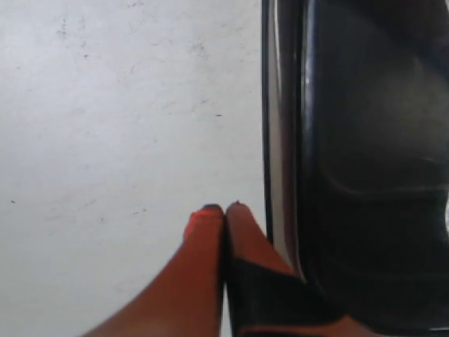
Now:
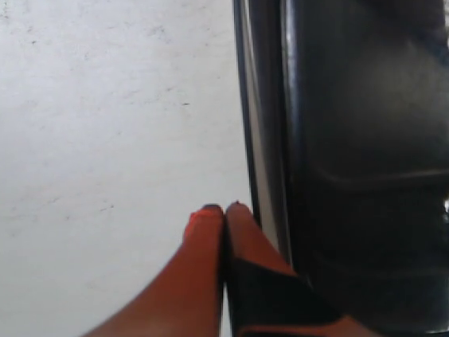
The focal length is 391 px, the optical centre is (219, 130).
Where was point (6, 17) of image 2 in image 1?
[64, 32]
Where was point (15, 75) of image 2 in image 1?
[67, 84]
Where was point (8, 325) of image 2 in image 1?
[37, 325]
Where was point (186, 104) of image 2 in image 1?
[219, 116]
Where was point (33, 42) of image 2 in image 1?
[86, 56]
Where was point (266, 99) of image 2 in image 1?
[294, 113]
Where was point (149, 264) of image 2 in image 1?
hidden
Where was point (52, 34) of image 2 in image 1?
[103, 49]
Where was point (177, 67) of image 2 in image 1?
[213, 81]
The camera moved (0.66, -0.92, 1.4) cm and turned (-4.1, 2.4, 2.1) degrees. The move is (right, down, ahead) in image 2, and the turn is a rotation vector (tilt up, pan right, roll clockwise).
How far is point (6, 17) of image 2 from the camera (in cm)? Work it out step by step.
Match in image 1: (64, 32)
Lens distortion: small
Without the rotation = (64, 32) rotated by (4.1, -2.4, -2.1) degrees = (37, 6)
Parallax in x = 37 - 6 = 31 px
Pixels from centre = 37 - 219 = -182 px
Depth = (focal length × move right - pixels from centre × move ahead) / parallax = (391 × 0.66 - (-182) × 1.4) / 31 = (258.06 - (-254.8)) / 31 = 512.86 / 31 = 16.5 cm
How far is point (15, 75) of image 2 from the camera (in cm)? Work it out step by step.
Match in image 1: (67, 84)
Lens distortion: small
Without the rotation = (67, 84) rotated by (4.1, -2.4, -2.1) degrees = (44, 60)
Parallax in x = 44 - 15 = 29 px
Pixels from centre = 44 - 219 = -175 px
Depth = (focal length × move right - pixels from centre × move ahead) / parallax = (391 × 0.66 - (-175) × 1.4) / 29 = (258.06 - (-245)) / 29 = 503.06 / 29 = 17.3 cm
